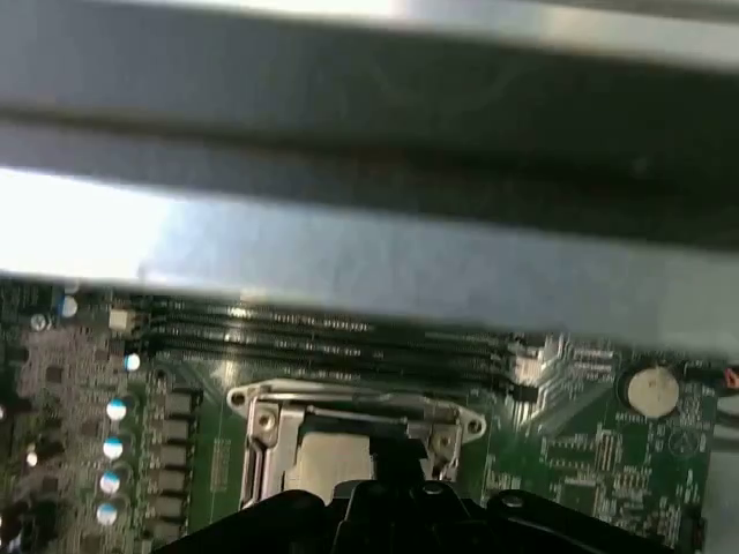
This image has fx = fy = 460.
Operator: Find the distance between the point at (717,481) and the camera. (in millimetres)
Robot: About 199 millimetres
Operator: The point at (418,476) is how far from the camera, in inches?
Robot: About 5.0 inches
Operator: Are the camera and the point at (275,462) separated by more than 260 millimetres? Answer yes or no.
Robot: No
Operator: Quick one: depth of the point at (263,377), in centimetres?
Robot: About 18.3 centimetres
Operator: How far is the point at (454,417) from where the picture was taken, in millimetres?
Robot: About 180 millimetres
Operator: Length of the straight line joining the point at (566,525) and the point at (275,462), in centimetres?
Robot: About 11.3 centimetres
